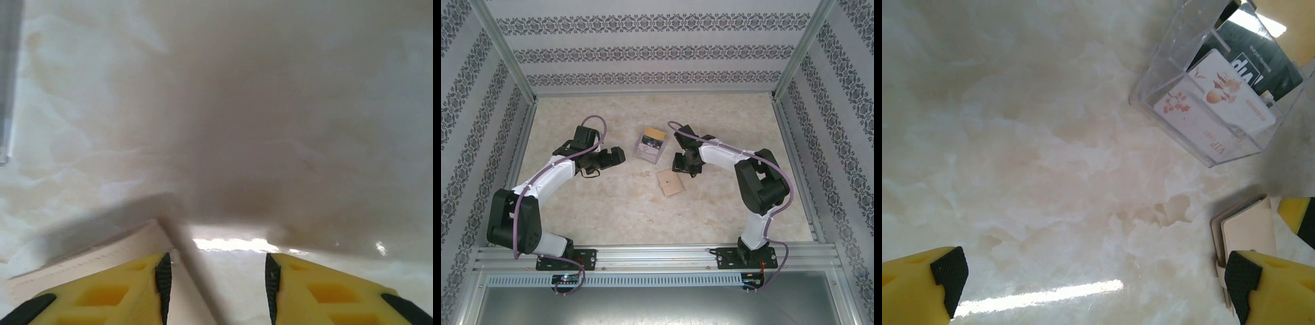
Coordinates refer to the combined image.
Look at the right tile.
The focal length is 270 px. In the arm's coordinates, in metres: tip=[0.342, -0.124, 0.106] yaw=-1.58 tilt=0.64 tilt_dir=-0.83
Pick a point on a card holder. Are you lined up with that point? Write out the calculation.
Card holder: at (1173, 81)
Spot straight below the gripper: (1029, 212)
Offset right in the picture ≈ 0.091 m
Offset up in the picture ≈ 0.088 m
Picture right, in the arm's axes = (cos(yaw), sin(yaw)) = (cos(-1.58), sin(-1.58)) = (-0.009, -1.000)
Picture up, in the arm's axes = (-sin(yaw), cos(yaw)) = (1.000, -0.009)
Move = offset right · picture right + offset up · picture up = 0.091 · (-0.009, -1.000) + 0.088 · (1.000, -0.009) = (0.087, -0.092) m
New position = tip + move = (0.342, -0.124) + (0.087, -0.092) = (0.429, -0.216) m
Length of the move = √(0.087² + (-0.092)²) = 0.127 m
Lined up (within 0.02 m)? 0.127 ≥ 0.02, so no
